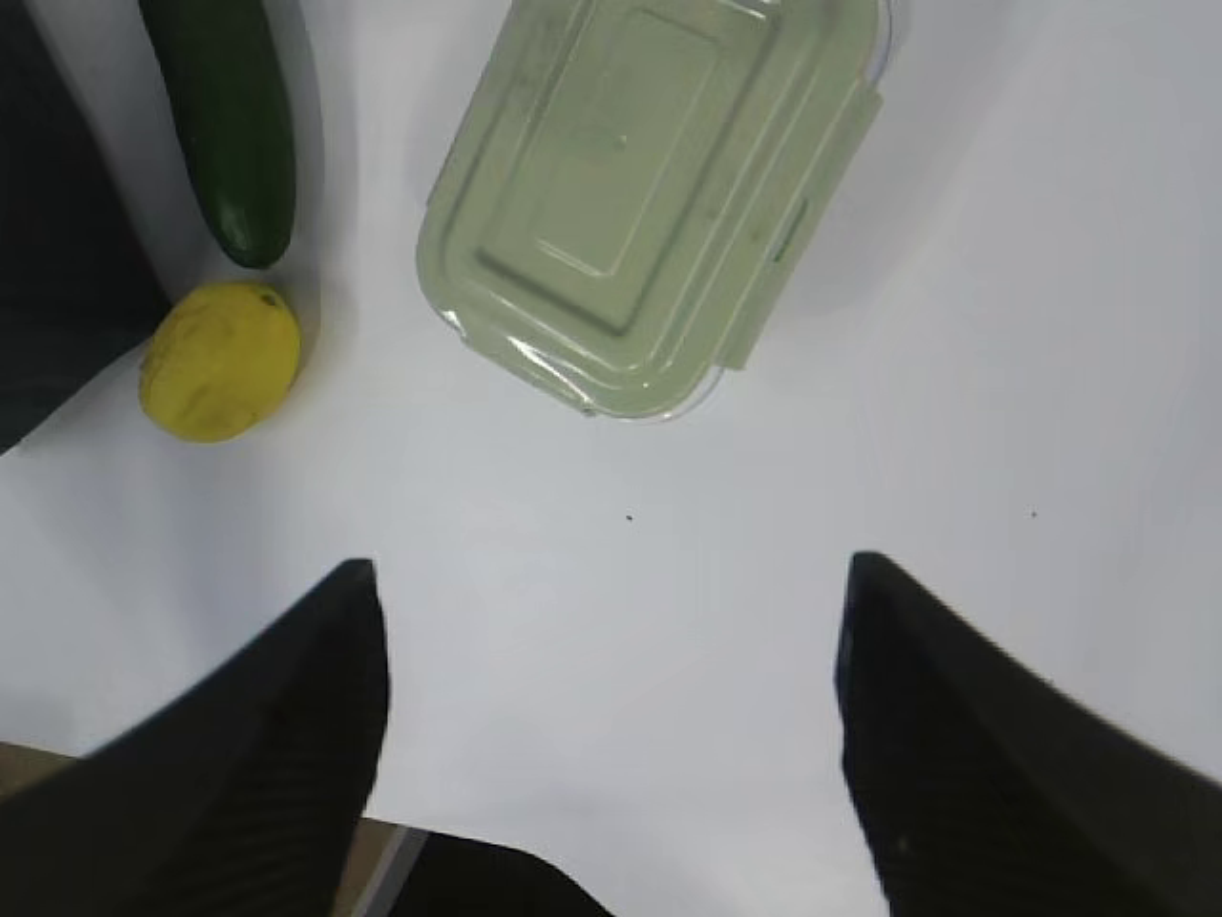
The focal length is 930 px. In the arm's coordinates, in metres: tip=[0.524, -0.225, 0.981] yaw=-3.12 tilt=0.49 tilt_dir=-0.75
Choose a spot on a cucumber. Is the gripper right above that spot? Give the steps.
Cucumber: pixel (214, 46)
Spot straight below the gripper: (809, 449)
Gap right in the picture ≈ -0.204 m
Gap up in the picture ≈ 0.137 m
Picture right, in the arm's axes = (cos(yaw), sin(yaw)) = (cos(-3.12), sin(-3.12)) = (-1.000, -0.022)
Picture up, in the arm's axes = (-sin(yaw), cos(yaw)) = (0.022, -1.000)
Move = gap right × picture right + gap up × picture up = -0.204 × (-1.000, -0.022) + 0.137 × (0.022, -1.000) = (0.207, -0.133) m
Goal = tip + move = (0.524, -0.225) + (0.207, -0.133) = (0.731, -0.358) m
Distance to move = √(0.207² + (-0.133)²) = 0.246 m
Lined up (within 0.02 m)? 0.246 ≥ 0.02, so no
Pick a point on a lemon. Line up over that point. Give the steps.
Lemon: pixel (218, 371)
Spot straight below the gripper: (809, 449)
Gap right in the picture ≈ -0.201 m
Gap up in the picture ≈ 0.025 m
Picture right, in the arm's axes = (cos(yaw), sin(yaw)) = (cos(-3.12), sin(-3.12)) = (-1.000, -0.022)
Picture up, in the arm's axes = (-sin(yaw), cos(yaw)) = (0.022, -1.000)
Move = gap right × picture right + gap up × picture up = -0.201 × (-1.000, -0.022) + 0.025 × (0.022, -1.000) = (0.202, -0.021) m
Goal = tip + move = (0.524, -0.225) + (0.202, -0.021) = (0.726, -0.246) m
Distance to move = √(0.202² + (-0.021)²) = 0.203 m
Lined up before the move (within 0.02 m)? 0.203 ≥ 0.02, so no
